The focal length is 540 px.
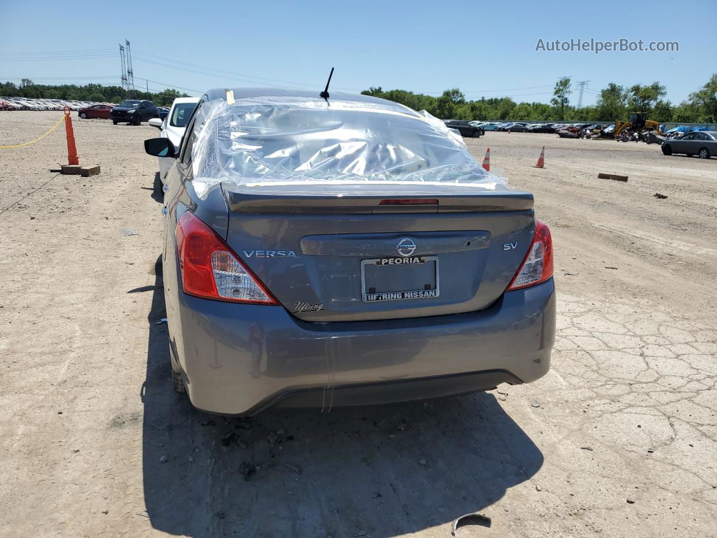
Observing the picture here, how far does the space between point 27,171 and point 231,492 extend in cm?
1095

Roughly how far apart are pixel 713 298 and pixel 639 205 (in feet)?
19.1

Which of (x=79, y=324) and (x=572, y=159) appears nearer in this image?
(x=79, y=324)

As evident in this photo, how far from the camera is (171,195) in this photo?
3543mm

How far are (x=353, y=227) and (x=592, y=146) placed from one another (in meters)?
42.2

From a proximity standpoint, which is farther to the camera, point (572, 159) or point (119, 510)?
point (572, 159)

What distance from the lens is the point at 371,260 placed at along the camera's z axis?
235cm

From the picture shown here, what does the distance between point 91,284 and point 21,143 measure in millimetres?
15806

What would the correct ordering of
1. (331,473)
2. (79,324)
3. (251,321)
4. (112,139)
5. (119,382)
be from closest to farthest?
(251,321), (331,473), (119,382), (79,324), (112,139)

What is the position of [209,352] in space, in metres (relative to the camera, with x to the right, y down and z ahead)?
(-0.62, 0.35, 2.25)

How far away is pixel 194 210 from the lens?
2469 millimetres

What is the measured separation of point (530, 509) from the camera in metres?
2.44

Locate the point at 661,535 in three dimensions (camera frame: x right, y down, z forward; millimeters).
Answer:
(1278, 1124, 2285)

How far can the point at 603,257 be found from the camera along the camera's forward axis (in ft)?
21.9

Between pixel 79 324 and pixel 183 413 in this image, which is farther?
pixel 79 324

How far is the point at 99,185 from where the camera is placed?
404 inches

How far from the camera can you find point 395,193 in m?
2.39

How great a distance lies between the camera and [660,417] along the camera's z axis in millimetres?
3205

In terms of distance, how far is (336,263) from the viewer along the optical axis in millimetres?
2303

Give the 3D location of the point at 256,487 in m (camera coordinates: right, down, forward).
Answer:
(-0.47, 1.01, 2.51)

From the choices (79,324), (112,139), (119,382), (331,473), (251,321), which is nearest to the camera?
(251,321)

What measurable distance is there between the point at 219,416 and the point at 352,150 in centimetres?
172

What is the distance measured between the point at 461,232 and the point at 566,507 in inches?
52.6
